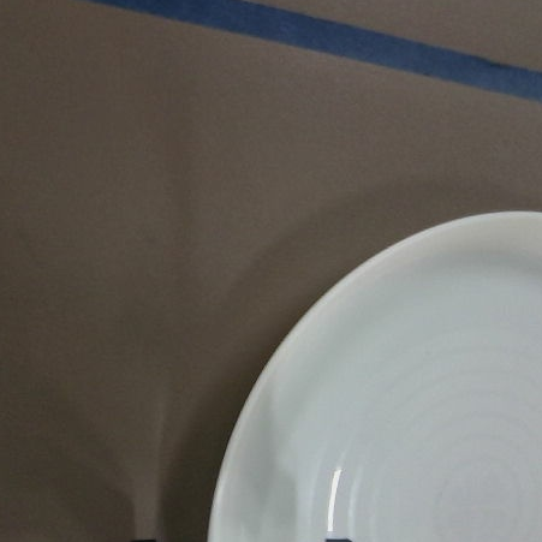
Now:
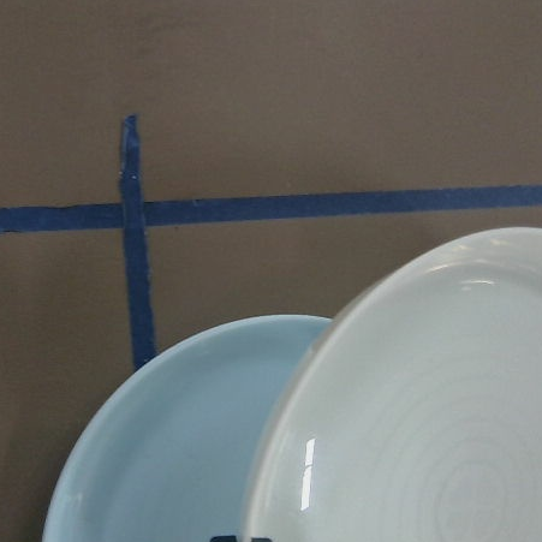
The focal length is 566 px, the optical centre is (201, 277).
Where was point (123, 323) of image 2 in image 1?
out of view
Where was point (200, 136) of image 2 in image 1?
out of view
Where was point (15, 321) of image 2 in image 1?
out of view
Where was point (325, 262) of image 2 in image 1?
out of view
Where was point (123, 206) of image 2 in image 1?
out of view
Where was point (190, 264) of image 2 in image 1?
out of view
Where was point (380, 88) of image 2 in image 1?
out of view
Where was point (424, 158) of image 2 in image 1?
out of view
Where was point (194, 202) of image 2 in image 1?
out of view
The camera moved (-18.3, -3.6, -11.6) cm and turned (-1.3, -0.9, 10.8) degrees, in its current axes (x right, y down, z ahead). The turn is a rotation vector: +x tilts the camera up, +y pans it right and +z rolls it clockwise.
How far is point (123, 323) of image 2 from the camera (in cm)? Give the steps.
Match in image 1: out of view, so can't triangulate
Depth ≈ 22.5 cm
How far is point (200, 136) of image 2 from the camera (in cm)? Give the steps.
Match in image 1: out of view, so can't triangulate
Depth ≈ 23.2 cm
